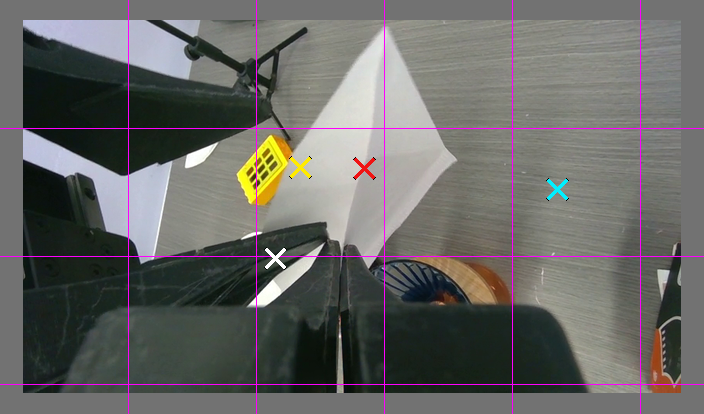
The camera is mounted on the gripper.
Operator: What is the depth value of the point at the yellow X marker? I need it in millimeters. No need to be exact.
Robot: Approx. 132 millimetres
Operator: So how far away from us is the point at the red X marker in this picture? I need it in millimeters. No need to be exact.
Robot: Approx. 133 millimetres
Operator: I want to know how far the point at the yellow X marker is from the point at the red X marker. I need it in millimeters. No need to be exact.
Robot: Approx. 25 millimetres
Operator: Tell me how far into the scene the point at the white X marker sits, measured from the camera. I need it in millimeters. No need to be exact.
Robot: Approx. 119 millimetres
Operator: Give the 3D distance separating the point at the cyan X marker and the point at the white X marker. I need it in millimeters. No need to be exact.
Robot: Approx. 338 millimetres
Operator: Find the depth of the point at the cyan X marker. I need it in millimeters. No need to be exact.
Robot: Approx. 348 millimetres
